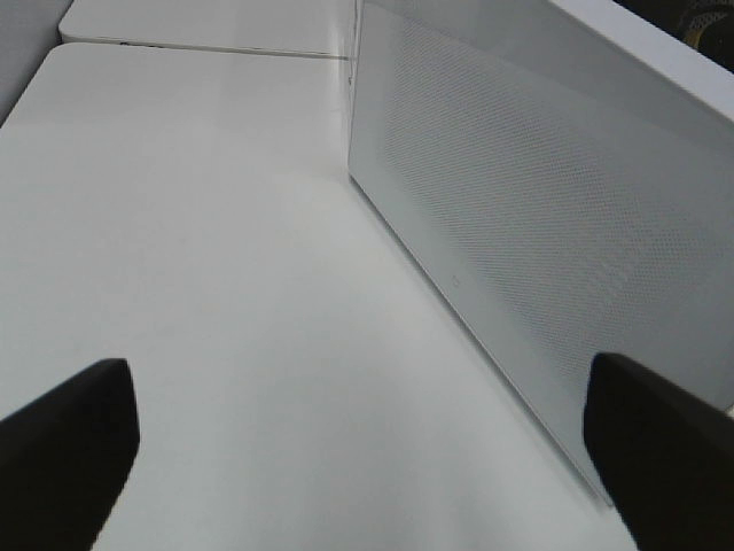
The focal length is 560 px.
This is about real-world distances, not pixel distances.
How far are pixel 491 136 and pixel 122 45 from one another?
519 millimetres

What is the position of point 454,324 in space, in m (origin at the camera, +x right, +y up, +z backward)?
(0.069, -0.057, -0.437)

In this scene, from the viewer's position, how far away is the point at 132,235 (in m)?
0.475

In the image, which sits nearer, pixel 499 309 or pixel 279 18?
pixel 499 309

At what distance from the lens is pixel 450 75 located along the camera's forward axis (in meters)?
0.349

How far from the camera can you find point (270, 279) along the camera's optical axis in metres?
0.454

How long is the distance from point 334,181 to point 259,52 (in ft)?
0.797

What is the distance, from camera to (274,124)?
1.931ft

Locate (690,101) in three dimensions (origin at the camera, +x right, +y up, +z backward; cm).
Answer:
(12.5, 5.7, -22.0)

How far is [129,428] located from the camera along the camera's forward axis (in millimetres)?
116

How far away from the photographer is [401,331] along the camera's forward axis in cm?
43.0

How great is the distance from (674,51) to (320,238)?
0.308 meters

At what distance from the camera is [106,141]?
55.2 cm

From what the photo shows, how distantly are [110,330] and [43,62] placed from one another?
387 mm

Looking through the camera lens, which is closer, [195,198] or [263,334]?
[263,334]

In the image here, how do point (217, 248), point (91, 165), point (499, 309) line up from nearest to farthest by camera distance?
1. point (499, 309)
2. point (217, 248)
3. point (91, 165)

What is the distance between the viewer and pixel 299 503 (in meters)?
0.342
